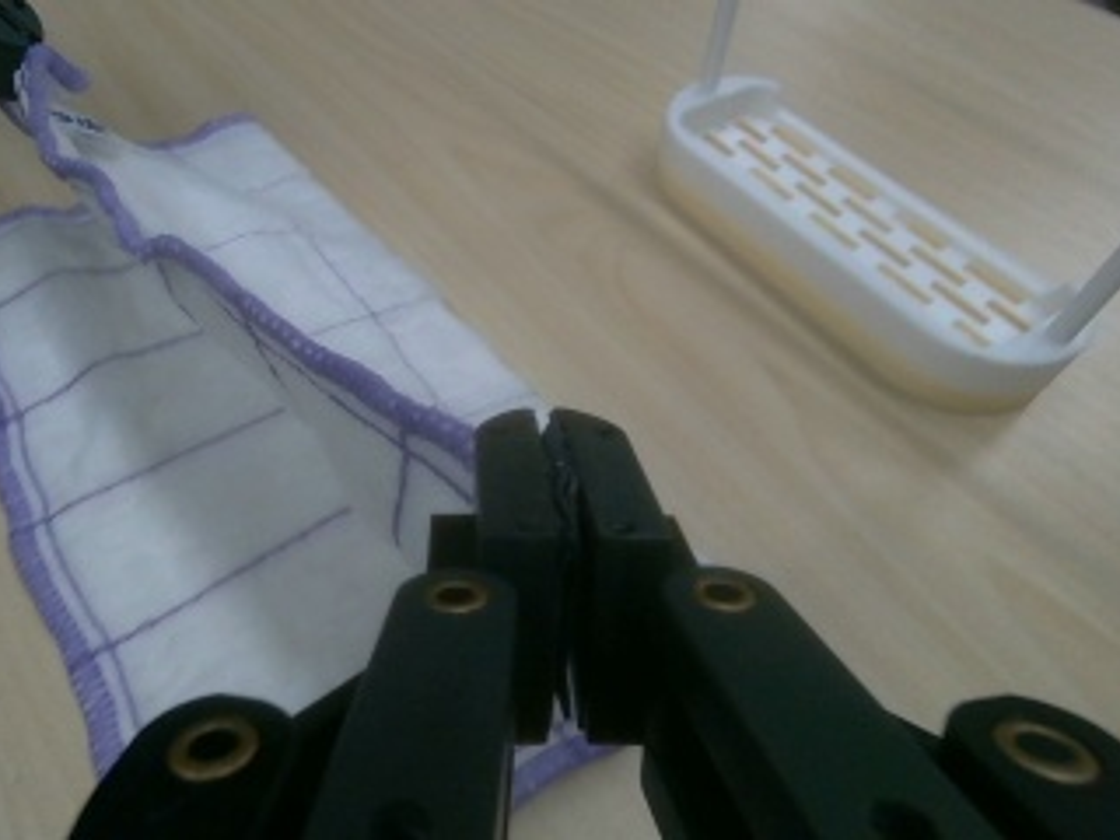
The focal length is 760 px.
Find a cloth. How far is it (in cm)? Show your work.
Pixel: (232, 383)
Endpoints: (13, 548), (342, 209)
Size in pixels = sqrt((342 - 13)^2 + (548 - 209)^2) = 472 px
Actual size ≈ 16.0 cm
Depth = focal length * actual size / size in pixels = 760 * 16.0 / 472 = 25.8 cm
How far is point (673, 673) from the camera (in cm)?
6.7
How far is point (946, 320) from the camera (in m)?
0.247
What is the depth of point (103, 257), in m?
0.270
